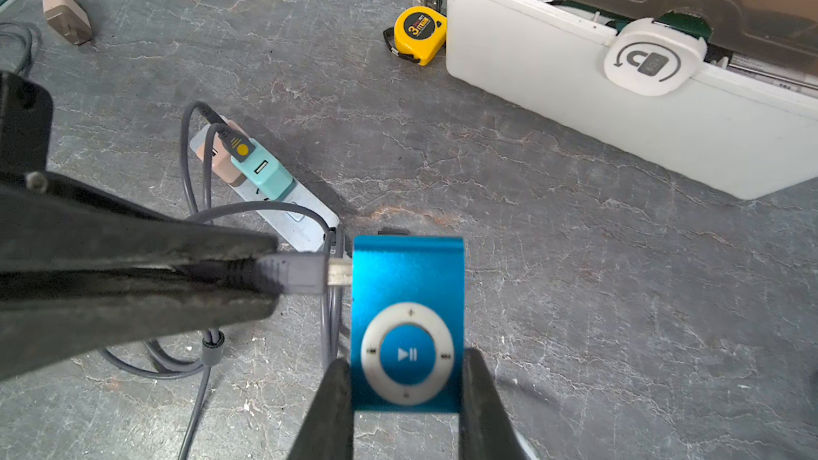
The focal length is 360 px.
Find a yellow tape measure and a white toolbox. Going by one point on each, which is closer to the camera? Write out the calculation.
Yellow tape measure: at (421, 26), depth ≈ 39.8 cm
White toolbox: at (741, 134), depth ≈ 26.4 cm
Compare the depths: 26.4 < 39.8
Closer to the camera: white toolbox
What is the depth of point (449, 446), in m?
0.281
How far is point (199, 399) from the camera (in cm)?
30.0
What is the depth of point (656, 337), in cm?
29.9
